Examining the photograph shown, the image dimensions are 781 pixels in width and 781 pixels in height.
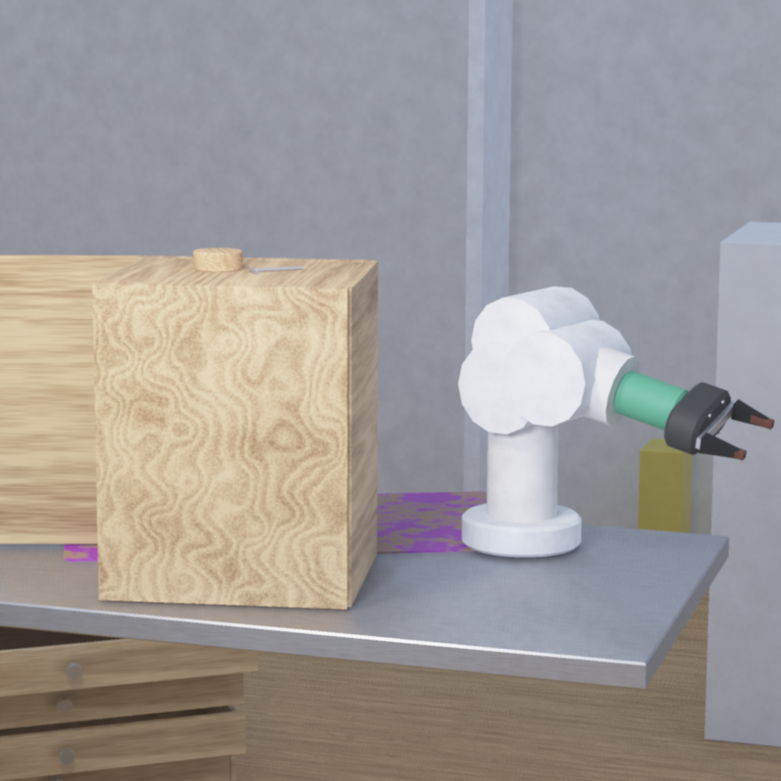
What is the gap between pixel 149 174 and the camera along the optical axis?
20.736ft

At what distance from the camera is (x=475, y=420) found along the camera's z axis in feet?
8.490

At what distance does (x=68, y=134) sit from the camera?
21.057 ft

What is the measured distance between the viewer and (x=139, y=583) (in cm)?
238.9

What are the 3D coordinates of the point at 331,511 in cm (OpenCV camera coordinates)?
(-6.2, 12.7, 234.9)

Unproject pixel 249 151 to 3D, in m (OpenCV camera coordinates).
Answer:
(-0.391, -0.662, 6.167)

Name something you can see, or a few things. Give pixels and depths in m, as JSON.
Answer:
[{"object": "cylinder", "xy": [218, 259], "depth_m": 2.428}]

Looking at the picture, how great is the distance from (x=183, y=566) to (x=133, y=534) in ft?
0.206

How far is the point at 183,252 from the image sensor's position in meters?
6.314

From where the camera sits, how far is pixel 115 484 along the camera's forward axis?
7.781 ft

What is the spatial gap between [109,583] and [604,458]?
3565mm

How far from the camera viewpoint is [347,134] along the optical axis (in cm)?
602.5

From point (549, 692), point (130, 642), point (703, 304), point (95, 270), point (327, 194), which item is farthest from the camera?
point (327, 194)

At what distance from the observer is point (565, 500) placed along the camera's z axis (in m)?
5.920

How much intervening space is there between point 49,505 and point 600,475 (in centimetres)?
338.7

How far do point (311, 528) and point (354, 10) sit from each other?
3785 mm

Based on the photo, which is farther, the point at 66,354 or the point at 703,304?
the point at 703,304

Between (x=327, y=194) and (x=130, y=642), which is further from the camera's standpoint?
(x=327, y=194)
